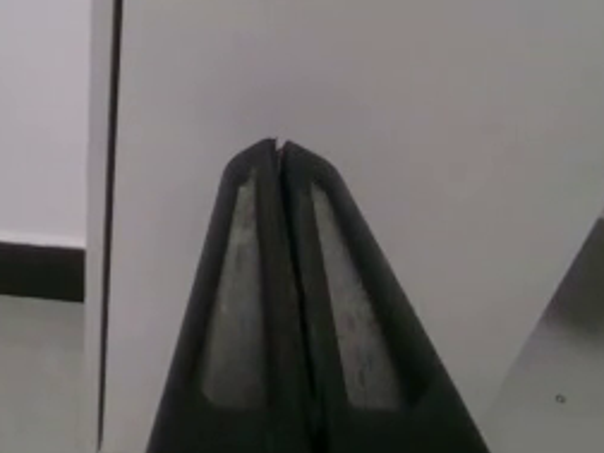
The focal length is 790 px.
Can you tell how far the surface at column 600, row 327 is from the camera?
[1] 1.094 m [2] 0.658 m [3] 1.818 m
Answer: [2]
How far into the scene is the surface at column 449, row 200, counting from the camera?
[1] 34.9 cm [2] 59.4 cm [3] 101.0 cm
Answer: [1]
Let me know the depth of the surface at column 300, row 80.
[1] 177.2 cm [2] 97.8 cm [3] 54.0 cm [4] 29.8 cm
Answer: [4]
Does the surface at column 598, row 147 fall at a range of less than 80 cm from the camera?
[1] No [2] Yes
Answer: [2]
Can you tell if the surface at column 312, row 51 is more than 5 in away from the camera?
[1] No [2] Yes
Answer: [2]
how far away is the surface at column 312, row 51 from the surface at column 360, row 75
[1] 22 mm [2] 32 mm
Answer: [1]
